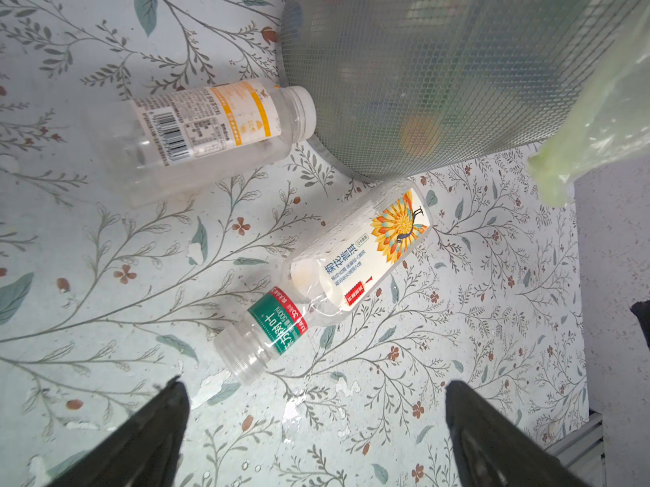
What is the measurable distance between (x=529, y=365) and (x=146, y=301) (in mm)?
543

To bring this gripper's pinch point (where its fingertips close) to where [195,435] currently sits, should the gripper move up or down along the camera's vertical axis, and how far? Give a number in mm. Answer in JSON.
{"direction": "down", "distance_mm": 84}

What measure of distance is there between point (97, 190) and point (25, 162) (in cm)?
3.8

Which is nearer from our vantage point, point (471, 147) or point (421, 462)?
point (471, 147)

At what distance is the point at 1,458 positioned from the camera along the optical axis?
154 millimetres

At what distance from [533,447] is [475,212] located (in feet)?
1.26

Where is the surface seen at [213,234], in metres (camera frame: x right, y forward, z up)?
(-0.090, 0.219, 0.007)

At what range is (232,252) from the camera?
22.5 centimetres

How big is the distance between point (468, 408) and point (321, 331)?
0.19 m

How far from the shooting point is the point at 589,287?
58.7 centimetres

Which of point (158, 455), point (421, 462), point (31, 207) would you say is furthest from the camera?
point (421, 462)

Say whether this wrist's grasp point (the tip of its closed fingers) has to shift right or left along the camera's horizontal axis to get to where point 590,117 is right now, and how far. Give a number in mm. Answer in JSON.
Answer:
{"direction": "right", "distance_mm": 110}

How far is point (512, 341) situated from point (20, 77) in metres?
0.59

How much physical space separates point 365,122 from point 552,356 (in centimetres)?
53.5

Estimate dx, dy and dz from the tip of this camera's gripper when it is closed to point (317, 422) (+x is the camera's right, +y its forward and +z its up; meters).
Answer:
(-0.005, 0.160, -0.105)

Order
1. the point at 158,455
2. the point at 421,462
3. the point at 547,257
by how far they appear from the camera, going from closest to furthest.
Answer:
the point at 158,455 → the point at 421,462 → the point at 547,257

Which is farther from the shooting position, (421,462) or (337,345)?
(421,462)

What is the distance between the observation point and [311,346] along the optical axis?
25.5 centimetres

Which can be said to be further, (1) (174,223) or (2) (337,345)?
(2) (337,345)

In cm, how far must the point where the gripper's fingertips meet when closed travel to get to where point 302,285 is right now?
11.0

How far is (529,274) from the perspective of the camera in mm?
466

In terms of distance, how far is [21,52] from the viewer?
16.8 centimetres

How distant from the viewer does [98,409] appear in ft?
0.58

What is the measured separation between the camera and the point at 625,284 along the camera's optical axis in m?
0.55

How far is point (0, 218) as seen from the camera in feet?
0.52

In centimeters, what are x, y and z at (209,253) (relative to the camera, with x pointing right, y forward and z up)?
(-9.3, 21.6, -0.7)

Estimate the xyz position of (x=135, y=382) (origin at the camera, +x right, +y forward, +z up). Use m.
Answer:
(-0.131, 0.187, -0.090)
